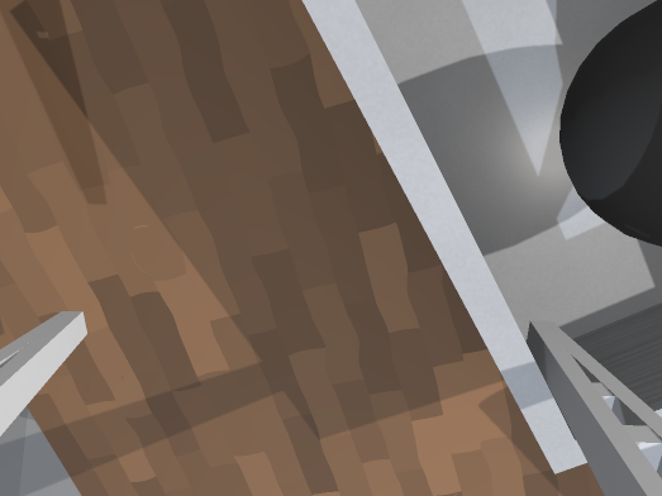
<question>Find the distance between the tray at pixel (490,110) and the camera.
A) 0.062m
B) 0.293m
C) 0.104m
D) 0.175m</question>
<answer>C)</answer>
<question>From the camera, how far is pixel (81,315)?
A) 0.110m
B) 0.278m
C) 0.175m
D) 0.443m</question>
<answer>A)</answer>
<question>At what distance from the camera does pixel (251,214) appear?
A) 0.121m
B) 0.464m
C) 0.237m</question>
<answer>A)</answer>
<question>What is the depth value of pixel (447,319)?
A) 0.077m
B) 0.128m</question>
<answer>B)</answer>
<question>Of pixel (366,391) and pixel (556,13), which lies nearer to the camera?
A) pixel (556,13)
B) pixel (366,391)</question>
<answer>A)</answer>
